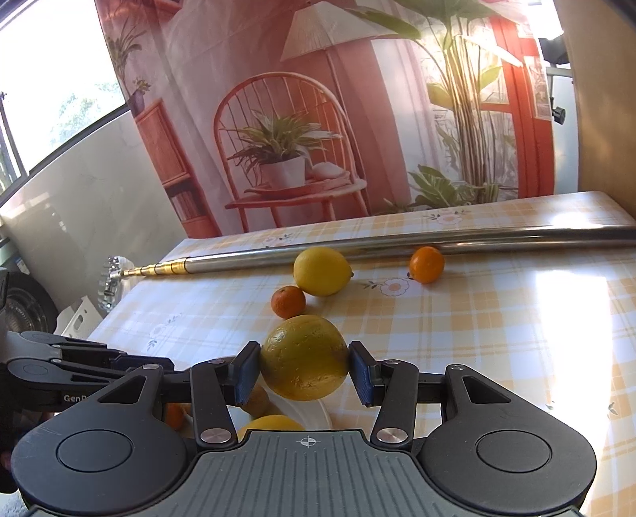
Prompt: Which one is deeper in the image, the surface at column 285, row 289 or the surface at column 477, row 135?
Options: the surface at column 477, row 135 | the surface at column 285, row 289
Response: the surface at column 477, row 135

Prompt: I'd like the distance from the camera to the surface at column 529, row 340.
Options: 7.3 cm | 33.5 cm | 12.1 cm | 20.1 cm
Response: 20.1 cm

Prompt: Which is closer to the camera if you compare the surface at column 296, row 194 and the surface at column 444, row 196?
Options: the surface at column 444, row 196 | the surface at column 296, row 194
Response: the surface at column 444, row 196

